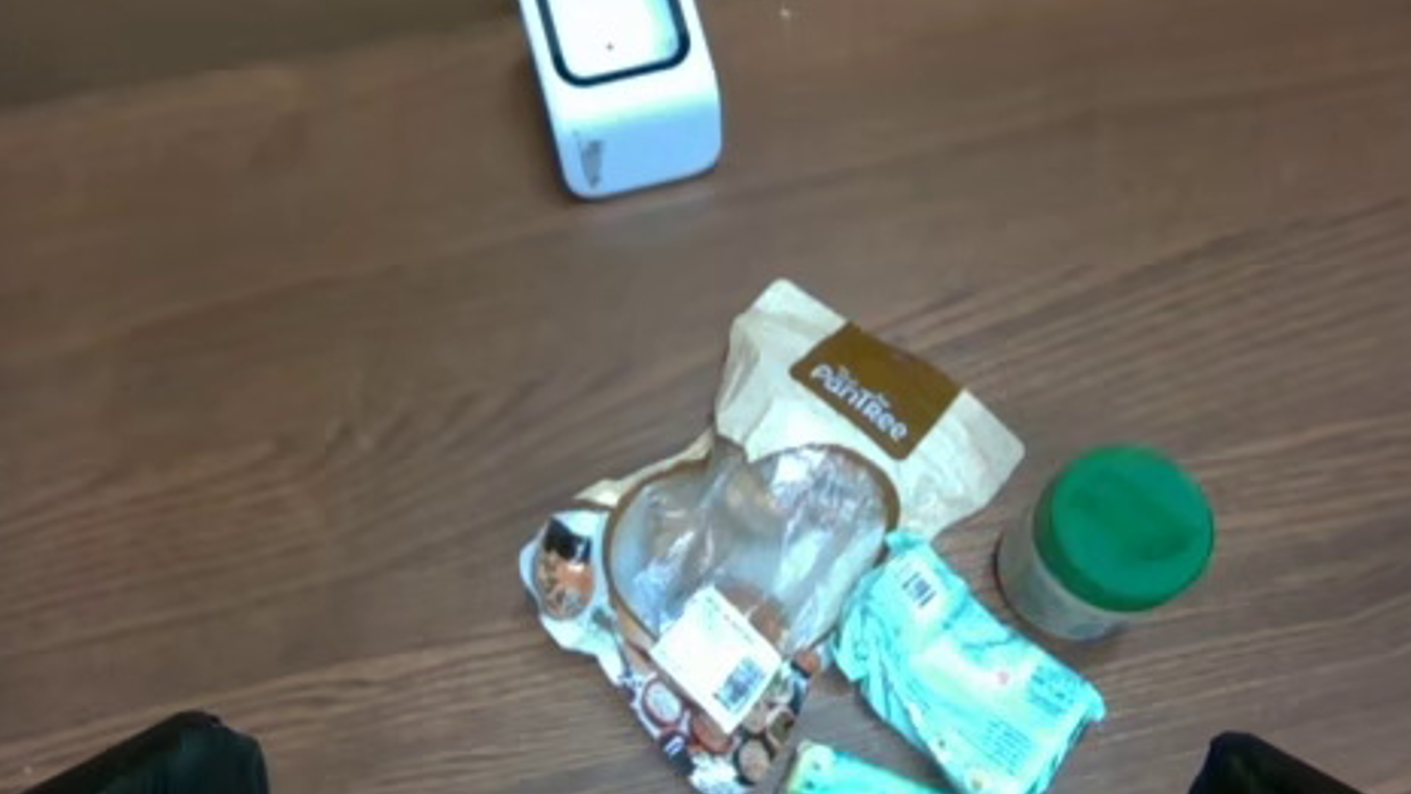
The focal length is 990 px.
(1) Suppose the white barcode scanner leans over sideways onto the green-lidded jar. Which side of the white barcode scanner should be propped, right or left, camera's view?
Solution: right
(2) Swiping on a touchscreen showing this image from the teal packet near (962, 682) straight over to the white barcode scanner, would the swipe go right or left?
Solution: left
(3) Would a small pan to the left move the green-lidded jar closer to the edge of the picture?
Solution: yes
